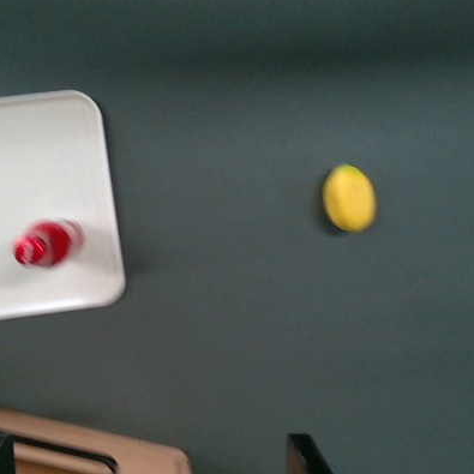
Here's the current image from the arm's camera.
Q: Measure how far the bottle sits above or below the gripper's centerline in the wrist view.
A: 2.2 inches up
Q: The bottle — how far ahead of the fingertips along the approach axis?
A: 12.7 inches
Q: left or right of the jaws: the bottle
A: left
